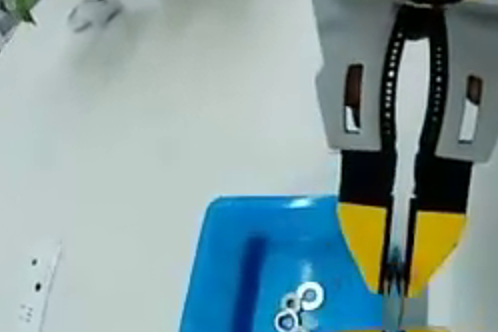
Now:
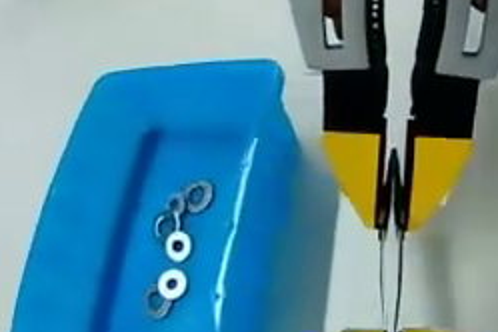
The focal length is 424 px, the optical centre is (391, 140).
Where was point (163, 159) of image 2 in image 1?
[270, 261]
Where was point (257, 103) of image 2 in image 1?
hidden
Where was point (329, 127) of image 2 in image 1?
moved
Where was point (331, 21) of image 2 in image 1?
moved
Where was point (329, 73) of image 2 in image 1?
moved
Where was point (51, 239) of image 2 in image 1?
out of view
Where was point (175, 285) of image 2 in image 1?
out of view
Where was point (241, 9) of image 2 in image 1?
[312, 117]
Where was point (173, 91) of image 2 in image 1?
[283, 210]
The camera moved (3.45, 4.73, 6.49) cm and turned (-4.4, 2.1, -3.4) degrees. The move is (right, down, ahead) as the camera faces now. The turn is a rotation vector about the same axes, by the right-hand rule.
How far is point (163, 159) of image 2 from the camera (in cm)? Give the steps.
Same point in image 1: (270, 261)
Lens distortion: too large to triangulate
Depth ≈ 22.7 cm
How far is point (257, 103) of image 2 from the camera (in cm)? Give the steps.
Same point in image 1: hidden, so can't triangulate
Depth ≈ 20.7 cm
